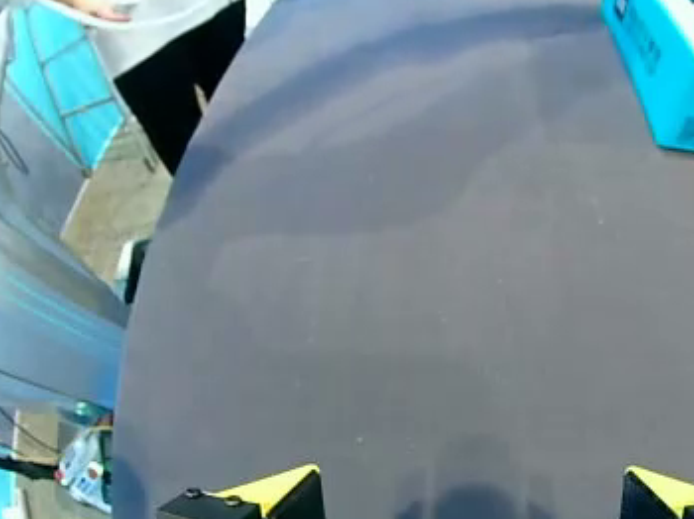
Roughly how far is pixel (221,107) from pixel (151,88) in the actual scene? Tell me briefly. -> Just about 343 mm.
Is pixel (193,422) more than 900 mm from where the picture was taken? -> No
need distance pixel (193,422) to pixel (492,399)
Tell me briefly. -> Roughly 298 mm.
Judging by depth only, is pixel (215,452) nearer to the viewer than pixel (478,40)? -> Yes
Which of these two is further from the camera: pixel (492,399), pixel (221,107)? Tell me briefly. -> Pixel (221,107) is the farther one.
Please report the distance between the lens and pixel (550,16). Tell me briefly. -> I'd estimate 556 mm.
